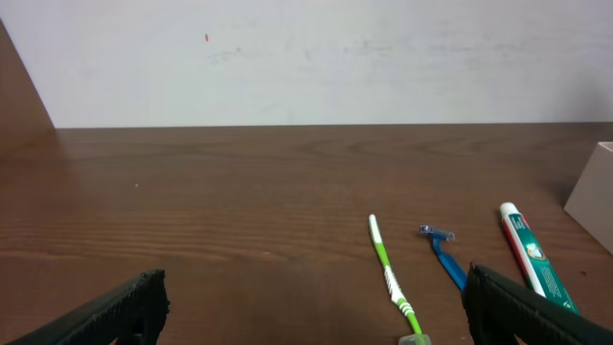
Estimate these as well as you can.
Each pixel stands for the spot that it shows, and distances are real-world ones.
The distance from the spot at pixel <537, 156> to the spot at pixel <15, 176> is 83 centimetres.
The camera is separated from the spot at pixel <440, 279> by 29 centimetres.
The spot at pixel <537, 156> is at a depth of 49 centimetres.
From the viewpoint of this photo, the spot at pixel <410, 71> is 56 centimetres away.
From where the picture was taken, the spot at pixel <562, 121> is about 60 centimetres away.
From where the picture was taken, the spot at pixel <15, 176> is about 48 centimetres away.
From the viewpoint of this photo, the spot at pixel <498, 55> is 54 centimetres away.
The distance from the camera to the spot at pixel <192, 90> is 59 centimetres.
